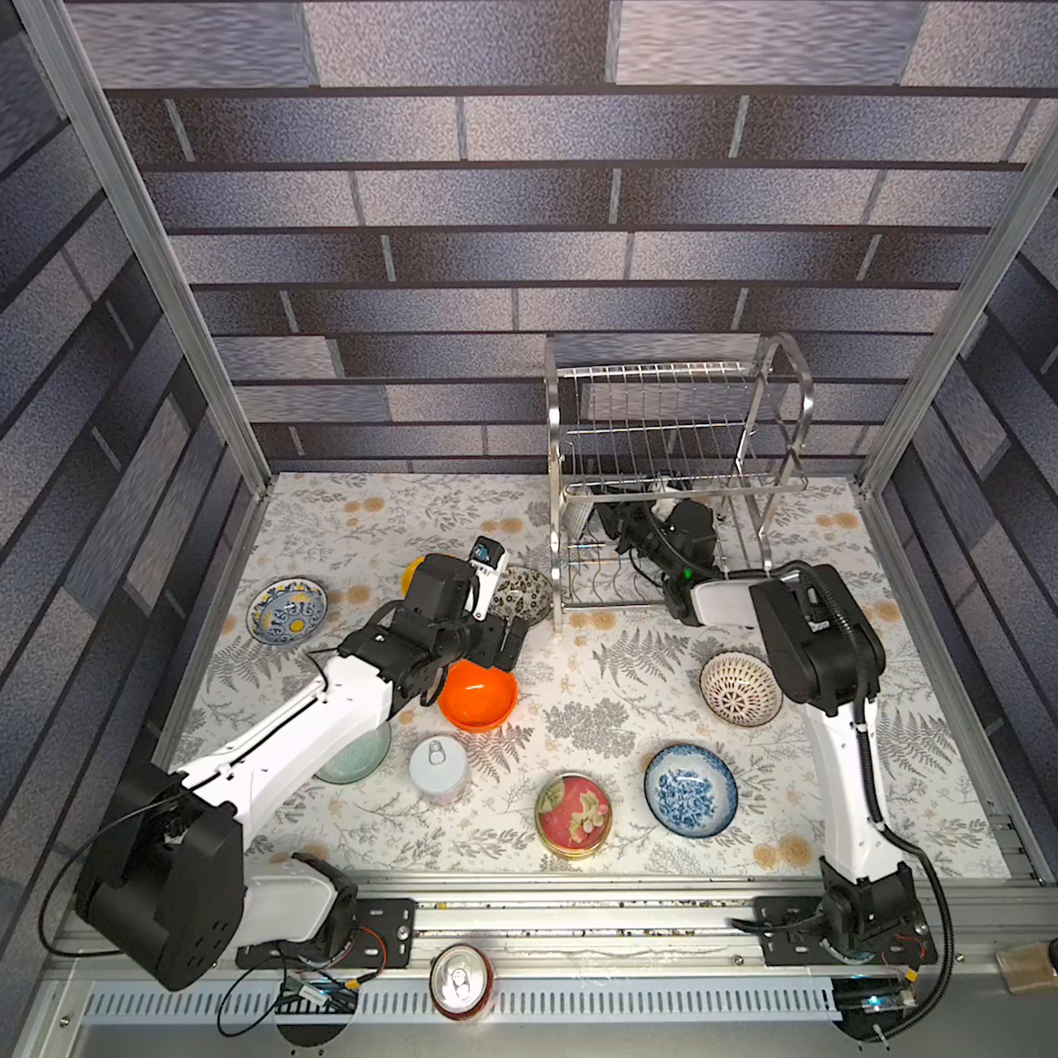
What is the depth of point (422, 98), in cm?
79.0
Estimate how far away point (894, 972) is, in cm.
73.1
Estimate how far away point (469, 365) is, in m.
1.087
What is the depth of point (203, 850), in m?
0.409
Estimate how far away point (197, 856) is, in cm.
40.9
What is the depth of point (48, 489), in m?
0.725
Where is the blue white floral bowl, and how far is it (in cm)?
(691, 790), 85.3 cm
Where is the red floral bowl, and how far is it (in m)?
(573, 812), 0.813 m
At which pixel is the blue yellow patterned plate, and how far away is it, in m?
(288, 609), 1.036 m
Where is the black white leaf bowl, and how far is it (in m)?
(525, 592), 1.044 m
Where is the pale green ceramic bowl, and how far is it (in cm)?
(358, 760), 87.8 cm
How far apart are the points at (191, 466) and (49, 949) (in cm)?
76.9
